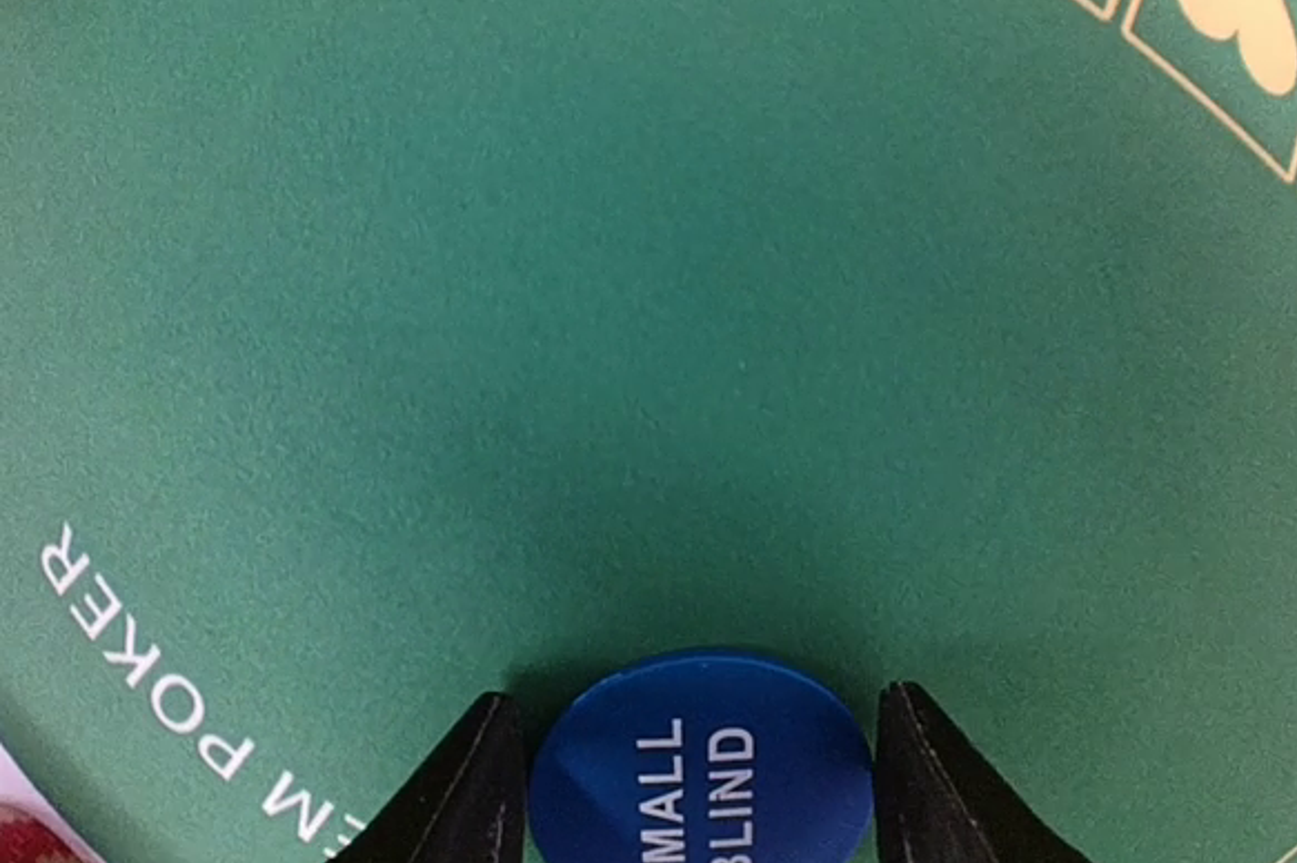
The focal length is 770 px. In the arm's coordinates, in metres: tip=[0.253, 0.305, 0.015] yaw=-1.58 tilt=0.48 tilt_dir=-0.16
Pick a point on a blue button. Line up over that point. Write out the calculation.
Blue button: at (701, 768)
Spot straight below the gripper: (702, 731)
Error right in the image ≈ -0.001 m
Error up in the image ≈ -0.004 m
Image right, in the arm's axes = (cos(yaw), sin(yaw)) = (cos(-1.58), sin(-1.58)) = (-0.009, -1.000)
Image up, in the arm's axes = (-sin(yaw), cos(yaw)) = (1.000, -0.009)
Move = error right × image right + error up × image up = -0.001 × (-0.009, -1.000) + (-0.004) × (1.000, -0.009) = (-0.004, 0.001) m
Target = tip + move = (0.253, 0.305) + (-0.004, 0.001) = (0.249, 0.306) m
Length of the move = √((-0.004)² + 0.001²) = 0.004 m
Lined up before moving (within 0.02 m)? 0.004 < 0.02, so yes
